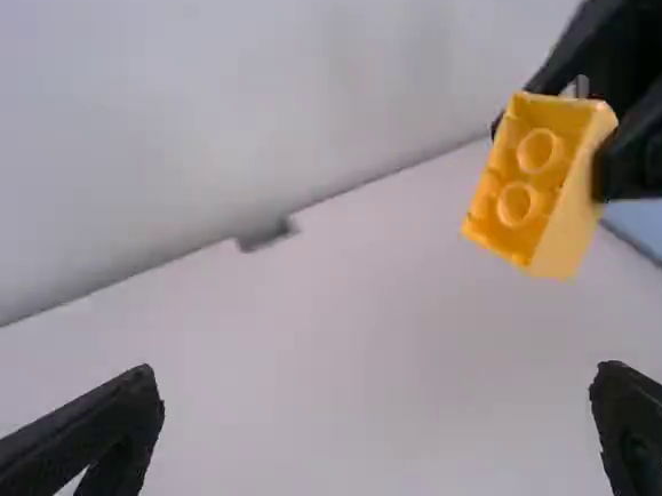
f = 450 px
A grasp on the block requires a jaw opening of about 2.9 centimetres.
Tip to tip, the block measures about 4.6 centimetres.
